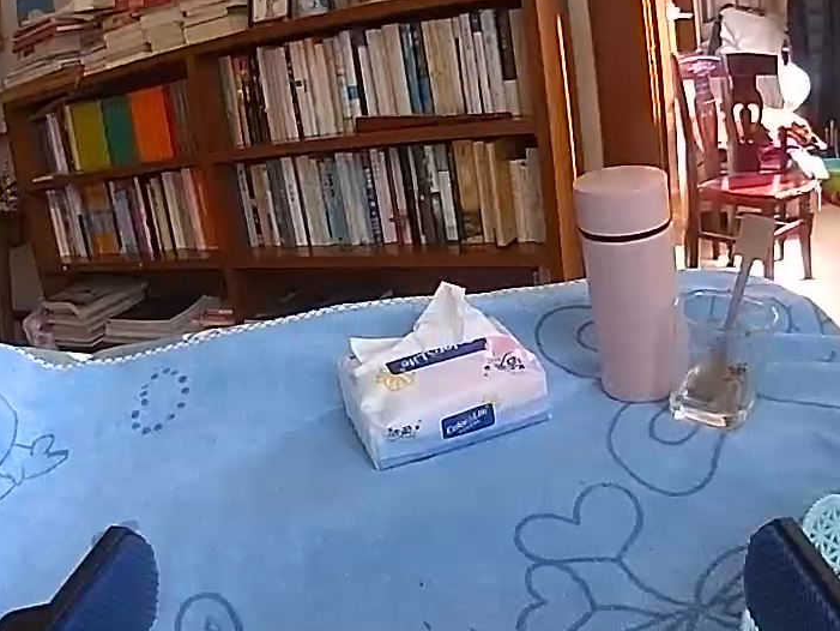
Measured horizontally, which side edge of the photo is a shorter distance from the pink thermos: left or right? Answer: right
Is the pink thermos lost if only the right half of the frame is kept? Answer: no
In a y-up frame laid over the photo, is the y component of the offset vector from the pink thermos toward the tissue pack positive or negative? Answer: negative
